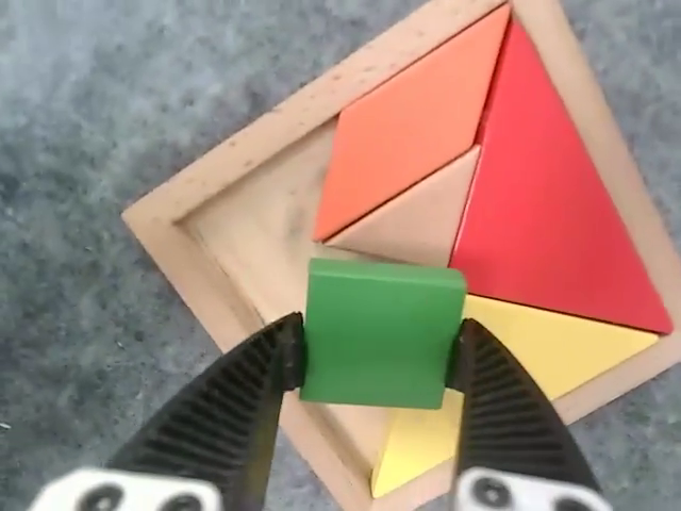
How much distance lies between the wooden tray @ 256,132 and the green square @ 383,320, point to point?
5.7 cm
depth of the surface at 129,437
15.6 cm
Need depth of the surface at 397,376 from the camera.
12.1 cm
What's the as-the-crow-flies distance from the surface at 129,437 to the surface at 582,103?
16.5 cm
At what distance from the camera does the surface at 95,188 appear?
13.4 cm
Tell me how far into the scene the green square @ 383,320 sits, measured from the camera.
11.7 cm
From this vantage point, how far off is the wooden tray @ 256,132?
12.4 cm
